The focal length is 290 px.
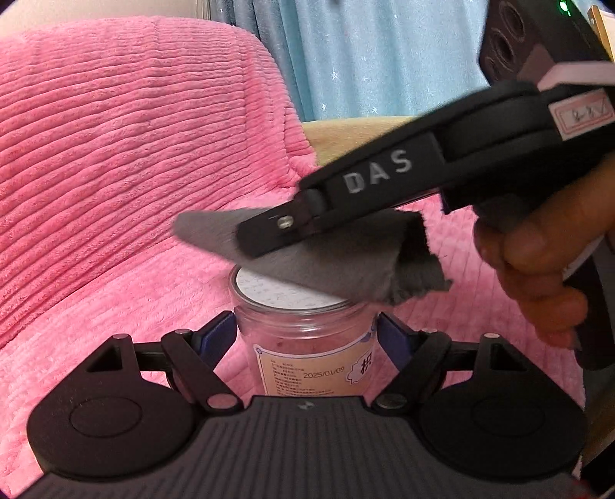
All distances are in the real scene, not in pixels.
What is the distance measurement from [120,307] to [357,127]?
521mm

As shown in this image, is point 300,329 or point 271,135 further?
point 271,135

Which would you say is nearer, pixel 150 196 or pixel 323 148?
pixel 150 196

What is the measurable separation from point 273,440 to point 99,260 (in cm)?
44.9

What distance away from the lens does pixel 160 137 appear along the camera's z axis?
425 millimetres

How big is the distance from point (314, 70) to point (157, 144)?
41.0 centimetres

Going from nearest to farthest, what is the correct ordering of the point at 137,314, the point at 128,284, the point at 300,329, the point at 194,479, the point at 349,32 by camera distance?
the point at 194,479 < the point at 300,329 < the point at 137,314 < the point at 128,284 < the point at 349,32

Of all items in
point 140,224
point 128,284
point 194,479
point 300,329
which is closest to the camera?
point 194,479

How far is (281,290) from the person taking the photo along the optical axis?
0.128 metres

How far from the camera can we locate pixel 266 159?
1.979 feet

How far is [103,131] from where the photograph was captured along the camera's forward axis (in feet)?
1.105

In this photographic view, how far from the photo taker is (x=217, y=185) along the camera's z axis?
53.7cm

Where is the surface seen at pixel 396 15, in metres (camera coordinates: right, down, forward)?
(0.177, -0.504, 0.457)

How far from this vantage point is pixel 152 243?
440 mm

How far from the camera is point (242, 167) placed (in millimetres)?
581

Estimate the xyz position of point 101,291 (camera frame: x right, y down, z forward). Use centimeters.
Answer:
(-28.3, 5.1, 32.1)

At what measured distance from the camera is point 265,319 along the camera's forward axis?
0.117 metres

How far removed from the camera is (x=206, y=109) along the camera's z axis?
19.19 inches

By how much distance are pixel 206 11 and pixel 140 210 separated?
23.42 inches

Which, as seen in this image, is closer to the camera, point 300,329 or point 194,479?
point 194,479

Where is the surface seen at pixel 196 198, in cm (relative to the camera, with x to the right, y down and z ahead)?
(-21.1, -10.0, 50.4)

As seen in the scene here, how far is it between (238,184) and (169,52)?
310mm

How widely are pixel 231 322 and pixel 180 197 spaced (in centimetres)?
41.7
